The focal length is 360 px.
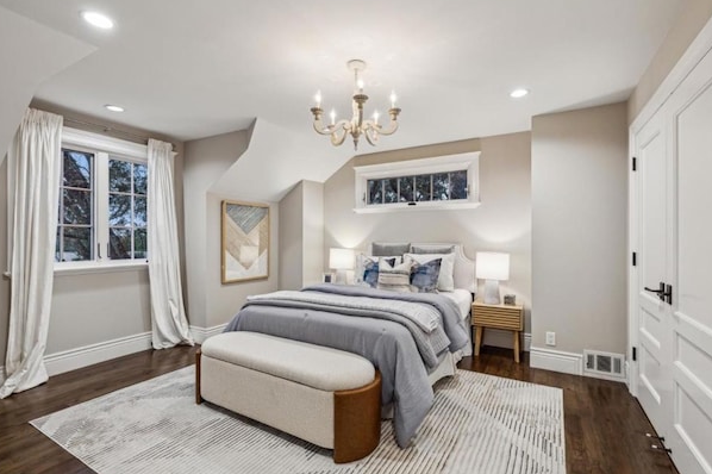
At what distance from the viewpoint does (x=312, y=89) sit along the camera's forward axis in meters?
2.99

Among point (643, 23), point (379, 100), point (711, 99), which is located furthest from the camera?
point (379, 100)

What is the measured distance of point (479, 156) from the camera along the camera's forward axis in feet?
14.0

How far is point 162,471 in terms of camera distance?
193 centimetres

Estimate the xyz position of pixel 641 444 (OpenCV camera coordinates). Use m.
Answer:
(1.73, 1.26, 2.10)

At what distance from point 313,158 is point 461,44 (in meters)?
2.84

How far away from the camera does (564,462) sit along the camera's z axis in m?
1.95

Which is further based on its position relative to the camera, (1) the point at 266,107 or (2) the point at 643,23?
(1) the point at 266,107

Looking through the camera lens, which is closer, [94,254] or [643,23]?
[643,23]

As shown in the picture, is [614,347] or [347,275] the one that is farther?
[347,275]

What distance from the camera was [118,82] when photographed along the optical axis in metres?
2.86

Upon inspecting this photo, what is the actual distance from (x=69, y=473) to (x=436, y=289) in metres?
3.20

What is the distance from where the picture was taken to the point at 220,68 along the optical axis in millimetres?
2625

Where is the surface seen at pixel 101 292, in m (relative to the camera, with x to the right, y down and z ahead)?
(-2.61, 0.57, 3.71)

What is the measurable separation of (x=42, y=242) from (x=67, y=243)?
36cm

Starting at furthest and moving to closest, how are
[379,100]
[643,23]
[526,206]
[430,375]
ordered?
1. [526,206]
2. [379,100]
3. [430,375]
4. [643,23]

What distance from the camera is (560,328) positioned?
331 centimetres

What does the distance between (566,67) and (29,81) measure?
3.63 meters

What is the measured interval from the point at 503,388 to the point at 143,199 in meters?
4.22

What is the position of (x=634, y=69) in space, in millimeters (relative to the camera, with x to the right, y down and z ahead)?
(2016, -1210, 2559)

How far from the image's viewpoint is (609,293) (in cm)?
311

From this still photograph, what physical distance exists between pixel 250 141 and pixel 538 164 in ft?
9.78

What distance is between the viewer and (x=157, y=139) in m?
4.22
